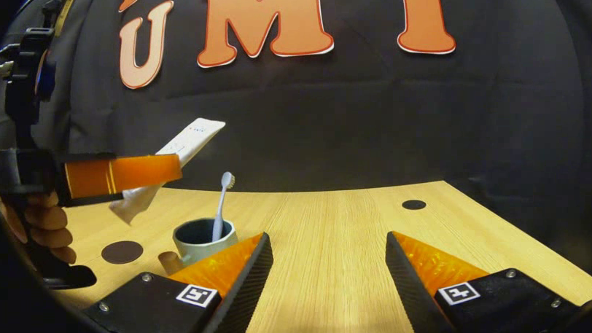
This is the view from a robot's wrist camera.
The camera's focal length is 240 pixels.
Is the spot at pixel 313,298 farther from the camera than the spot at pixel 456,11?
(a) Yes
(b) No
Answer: b
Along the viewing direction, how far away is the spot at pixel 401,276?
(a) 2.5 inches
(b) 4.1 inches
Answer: b
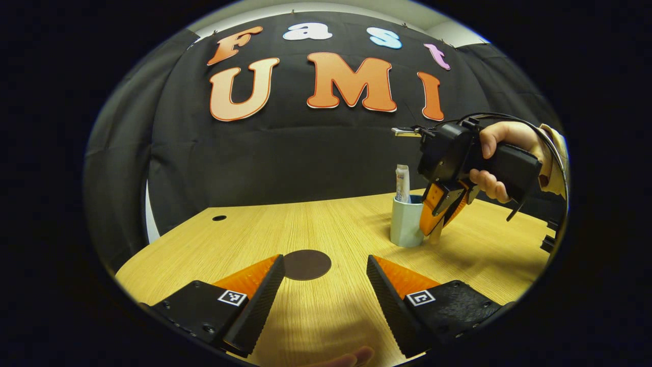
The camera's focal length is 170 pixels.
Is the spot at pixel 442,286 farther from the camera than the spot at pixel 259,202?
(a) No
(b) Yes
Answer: a
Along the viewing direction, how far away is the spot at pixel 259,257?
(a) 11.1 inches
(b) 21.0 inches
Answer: a
